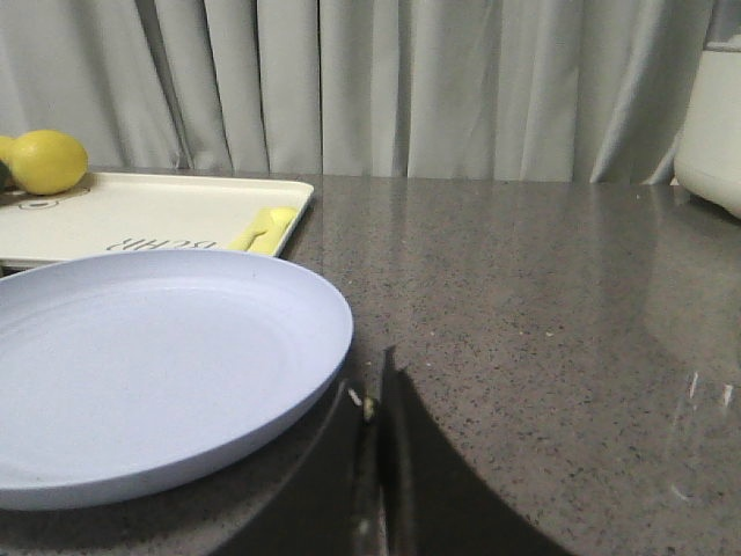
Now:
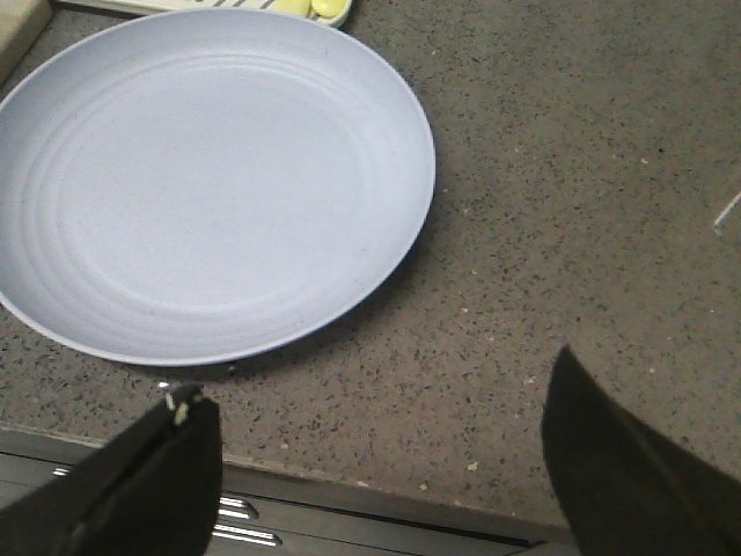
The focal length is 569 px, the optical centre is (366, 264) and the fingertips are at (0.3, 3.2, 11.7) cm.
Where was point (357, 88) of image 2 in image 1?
[282, 295]
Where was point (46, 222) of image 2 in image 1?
out of view
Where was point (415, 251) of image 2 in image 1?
[330, 398]
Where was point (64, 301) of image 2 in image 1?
out of view
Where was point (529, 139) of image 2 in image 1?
[442, 327]
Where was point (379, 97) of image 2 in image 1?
[302, 297]
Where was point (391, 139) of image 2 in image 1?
[314, 326]
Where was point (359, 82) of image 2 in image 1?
[284, 290]
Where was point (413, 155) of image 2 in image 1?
[334, 333]
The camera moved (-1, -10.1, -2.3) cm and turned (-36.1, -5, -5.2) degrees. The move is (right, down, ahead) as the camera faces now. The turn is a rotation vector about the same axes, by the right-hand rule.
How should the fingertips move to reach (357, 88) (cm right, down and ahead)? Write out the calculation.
In image 1: (282, 295)
Lens distortion: small
Without the rotation = (282, 295) rotated by (36.1, 5, 5.2) degrees = (339, -111)
Disparity in y = -111 - 88 = -199 px
Pixels from centre = -111 - 264 = -375 px
Depth = (focal length × move down - pixels from centre × move ahead) / disparity = (569 × (-10.1) - (-375) × (-2.3)) / (-199) = (-5746.9 - 862.5) / (-199) = -6609.4 / (-199) = 33.2 cm
Right of the camera = (x - centre x) × depth / focal length = (357 - 366) × 33.2 / 569 = -0.5 cm
Down from the camera = (y - centre y) × depth / focal length = (88 - 264) × 33.2 / 569 = -10.3 cm
Offset = (right, down, depth) - fingertips = (-0.5, -10.3, 33.2) - (0.3, 3.2, 11.7) = (-0.8, -13.5, 21.5) cm
Between the fingers? no
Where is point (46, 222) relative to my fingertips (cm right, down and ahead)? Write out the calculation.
In image 1: out of view, so can't triangulate
Depth by eye ≈ 28.9 cm
Right of the camera ≈ -16.1 cm
Down from the camera ≈ -2.1 cm
Offset = (right, down, depth) - fingertips = (-16.1, -2.1, 28.9) - (0.3, 3.2, 11.7) = (-16.4, -5.3, 17.2) cm
Between the fingers? no
